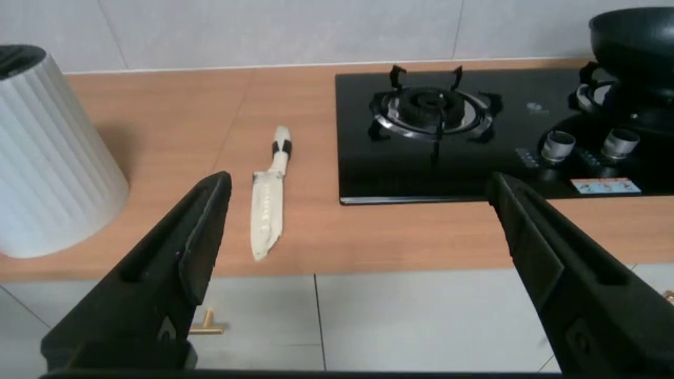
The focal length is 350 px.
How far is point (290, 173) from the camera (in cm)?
53.0
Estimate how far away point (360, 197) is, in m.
0.485
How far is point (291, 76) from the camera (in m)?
0.807
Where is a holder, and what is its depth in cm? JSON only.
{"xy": [47, 158], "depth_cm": 36.0}
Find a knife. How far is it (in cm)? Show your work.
Location: (270, 200)
Edges: (252, 191), (282, 194)
Size in pixels = √((282 − 252)² + (194 − 191)²) = 30 px
True size ≈ 4.3 cm
Distance = focal length × true size ÷ size in pixels = 350 × 4.3 ÷ 30 = 50.2 cm
